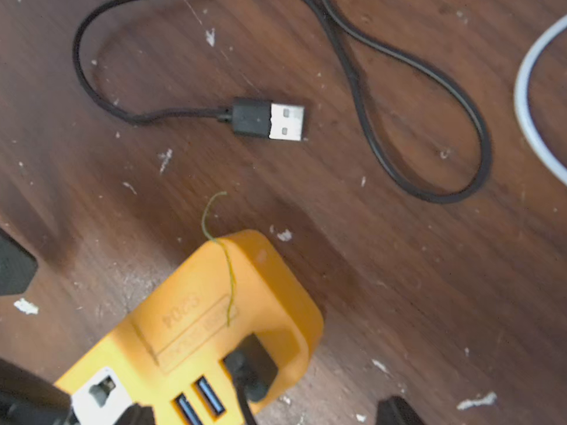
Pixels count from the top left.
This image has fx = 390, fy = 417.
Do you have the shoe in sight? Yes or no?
No.
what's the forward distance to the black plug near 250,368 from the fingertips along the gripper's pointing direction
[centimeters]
2.0 centimetres.
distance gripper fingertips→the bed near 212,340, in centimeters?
Not visible.
